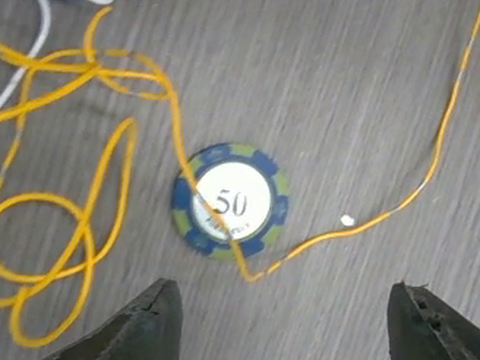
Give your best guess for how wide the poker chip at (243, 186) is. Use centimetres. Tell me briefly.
The physical width of the poker chip at (243, 186) comes out to 4.0 cm.
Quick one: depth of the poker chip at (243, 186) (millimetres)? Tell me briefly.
The estimated depth of the poker chip at (243, 186) from the camera is 216 mm.
